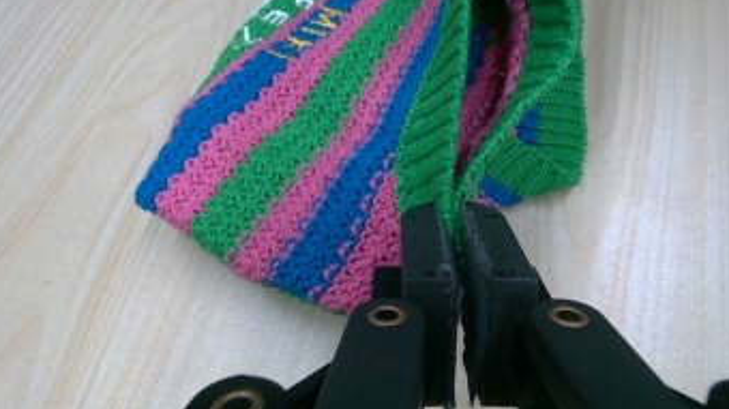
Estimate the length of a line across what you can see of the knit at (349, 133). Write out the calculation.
Real span ≈ 13.0 cm
Edges: (172, 133), (584, 133)
Apparent span = 584 - 172 = 412 px
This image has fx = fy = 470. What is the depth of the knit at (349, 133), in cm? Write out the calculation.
Distance from the camera = focal length * real span / apparent span = 470 * 13.0 / 412 = 14.8 cm
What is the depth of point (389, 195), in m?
0.129
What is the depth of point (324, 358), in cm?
13.7
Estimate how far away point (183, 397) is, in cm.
13.6
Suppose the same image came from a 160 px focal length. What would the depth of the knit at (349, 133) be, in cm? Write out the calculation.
Distance from the camera = focal length * real span / apparent span = 160 * 13.0 / 412 = 5.0 cm
